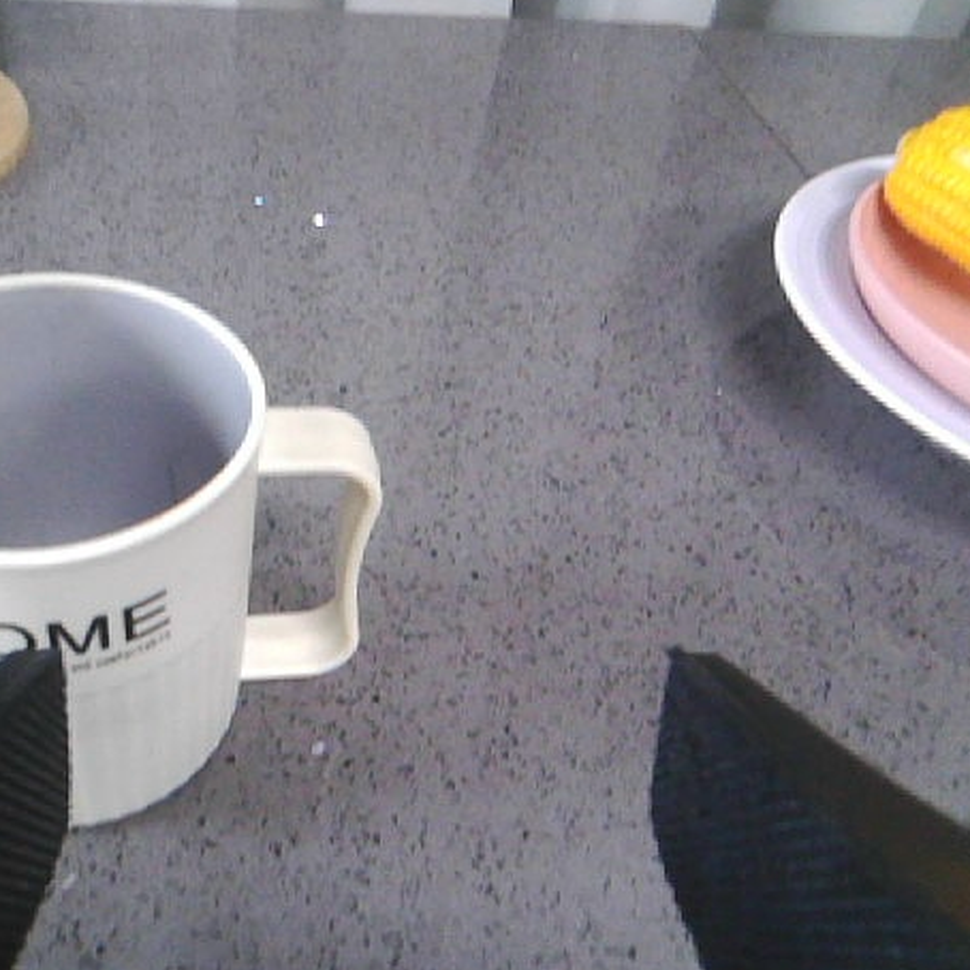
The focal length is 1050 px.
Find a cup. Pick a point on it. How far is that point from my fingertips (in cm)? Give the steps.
Where the fingertips would meet: at (389, 761), depth ≈ 11.7 cm
Cup: at (39, 449), depth ≈ 25.5 cm
Ahead = object depth − fingertip depth = 25.5 − 11.7 = 13.8 cm
Right of the fingertips ≈ -8.1 cm
Down from the fingertips ≈ -3.8 cm
Distance = √(ahead² + right² + down²) = √(13.8² + (-8.1)² + (-3.8)²) = 16.4 cm
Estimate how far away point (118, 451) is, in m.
0.260
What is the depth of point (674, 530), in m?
0.327
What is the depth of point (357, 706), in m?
0.272
